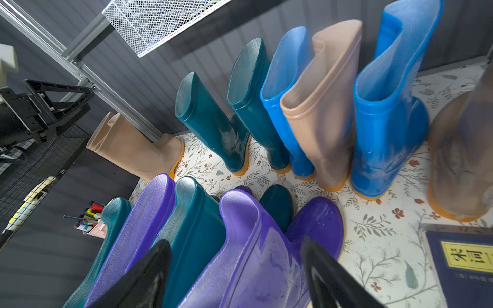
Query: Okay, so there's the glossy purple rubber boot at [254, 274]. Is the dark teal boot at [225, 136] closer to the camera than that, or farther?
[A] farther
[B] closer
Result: [A] farther
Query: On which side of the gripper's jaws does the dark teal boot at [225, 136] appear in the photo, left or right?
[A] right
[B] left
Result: [B] left
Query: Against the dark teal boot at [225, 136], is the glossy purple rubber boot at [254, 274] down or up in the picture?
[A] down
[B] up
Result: [A] down
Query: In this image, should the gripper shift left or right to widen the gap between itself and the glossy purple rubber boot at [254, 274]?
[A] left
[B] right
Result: [A] left
